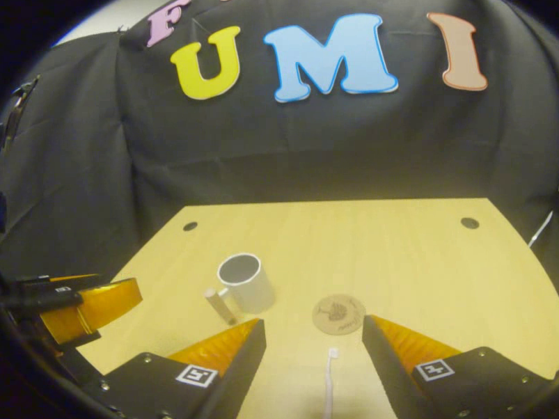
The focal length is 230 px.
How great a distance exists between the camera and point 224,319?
1.067 feet

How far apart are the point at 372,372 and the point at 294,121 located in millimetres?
711

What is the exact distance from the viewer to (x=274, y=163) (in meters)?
0.757

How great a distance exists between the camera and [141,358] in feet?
0.213

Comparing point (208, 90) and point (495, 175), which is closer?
point (495, 175)

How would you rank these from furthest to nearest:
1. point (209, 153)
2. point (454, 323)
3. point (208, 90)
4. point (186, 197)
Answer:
point (186, 197)
point (209, 153)
point (208, 90)
point (454, 323)

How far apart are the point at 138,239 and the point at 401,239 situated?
1119 millimetres

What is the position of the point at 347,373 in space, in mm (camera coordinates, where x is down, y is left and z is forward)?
(239, -83, 214)

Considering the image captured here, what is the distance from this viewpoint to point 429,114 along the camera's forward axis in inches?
19.73

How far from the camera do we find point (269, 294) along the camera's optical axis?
0.352 metres

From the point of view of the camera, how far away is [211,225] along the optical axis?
72.4cm

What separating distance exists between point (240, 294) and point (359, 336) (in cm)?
19.1

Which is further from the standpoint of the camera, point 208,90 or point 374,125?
point 208,90

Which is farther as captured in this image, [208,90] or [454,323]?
[208,90]

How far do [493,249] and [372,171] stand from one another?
0.434m

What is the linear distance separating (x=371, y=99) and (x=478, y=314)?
2.084ft

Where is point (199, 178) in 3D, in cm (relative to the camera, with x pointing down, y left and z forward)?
(-15.2, 33.3, 91.0)

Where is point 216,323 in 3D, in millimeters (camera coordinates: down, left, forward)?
(217, 114, 337)

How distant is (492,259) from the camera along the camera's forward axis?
12.55 inches

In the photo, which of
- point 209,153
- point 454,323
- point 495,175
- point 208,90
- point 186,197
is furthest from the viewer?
point 186,197

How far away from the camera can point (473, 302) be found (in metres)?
0.259

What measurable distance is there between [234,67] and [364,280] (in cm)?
80.7

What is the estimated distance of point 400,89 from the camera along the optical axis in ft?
1.616
